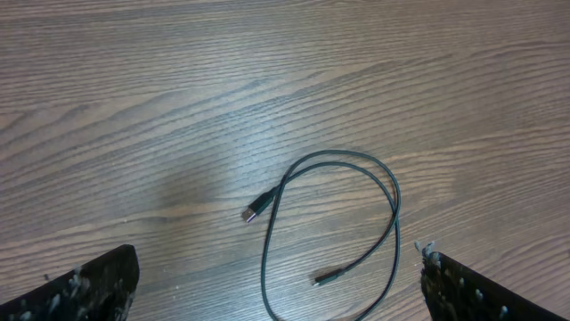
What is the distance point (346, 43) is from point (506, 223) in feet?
1.093

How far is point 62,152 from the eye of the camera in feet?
0.930

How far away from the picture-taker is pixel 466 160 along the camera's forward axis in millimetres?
390

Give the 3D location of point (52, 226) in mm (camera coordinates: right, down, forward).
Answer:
(-228, 64, 279)

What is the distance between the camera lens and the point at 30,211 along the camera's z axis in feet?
0.905

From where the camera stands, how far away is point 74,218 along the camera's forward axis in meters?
0.284

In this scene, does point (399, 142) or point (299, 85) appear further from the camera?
point (399, 142)

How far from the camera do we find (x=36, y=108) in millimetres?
280

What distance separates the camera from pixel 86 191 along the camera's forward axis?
0.942ft

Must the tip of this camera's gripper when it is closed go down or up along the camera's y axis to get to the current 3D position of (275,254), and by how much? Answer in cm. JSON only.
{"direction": "down", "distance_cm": 7.2}

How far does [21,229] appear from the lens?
0.897 feet

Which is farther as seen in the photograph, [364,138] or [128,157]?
[364,138]

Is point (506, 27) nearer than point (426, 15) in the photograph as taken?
No

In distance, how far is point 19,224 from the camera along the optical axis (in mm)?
273

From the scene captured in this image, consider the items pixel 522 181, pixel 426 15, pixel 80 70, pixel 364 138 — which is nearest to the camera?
pixel 80 70

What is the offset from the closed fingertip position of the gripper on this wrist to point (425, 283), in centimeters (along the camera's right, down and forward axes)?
(4.7, 0.7, 0.0)

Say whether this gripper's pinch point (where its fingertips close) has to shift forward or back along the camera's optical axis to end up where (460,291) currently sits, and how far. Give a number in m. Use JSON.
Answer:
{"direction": "back", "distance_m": 0.018}

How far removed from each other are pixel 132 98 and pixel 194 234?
157 millimetres

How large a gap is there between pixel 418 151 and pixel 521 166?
0.172m

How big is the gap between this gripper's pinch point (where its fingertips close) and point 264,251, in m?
0.240

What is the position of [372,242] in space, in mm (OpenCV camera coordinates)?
(106, 99, 355)

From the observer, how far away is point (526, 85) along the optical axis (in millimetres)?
418

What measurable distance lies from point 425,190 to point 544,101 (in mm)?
244

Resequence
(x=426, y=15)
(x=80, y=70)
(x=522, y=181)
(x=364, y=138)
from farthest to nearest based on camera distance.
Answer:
(x=522, y=181), (x=426, y=15), (x=364, y=138), (x=80, y=70)

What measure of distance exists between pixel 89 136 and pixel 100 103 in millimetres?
35

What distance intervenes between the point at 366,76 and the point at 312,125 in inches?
3.77

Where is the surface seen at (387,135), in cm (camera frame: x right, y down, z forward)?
(12.8, -3.3, 36.4)
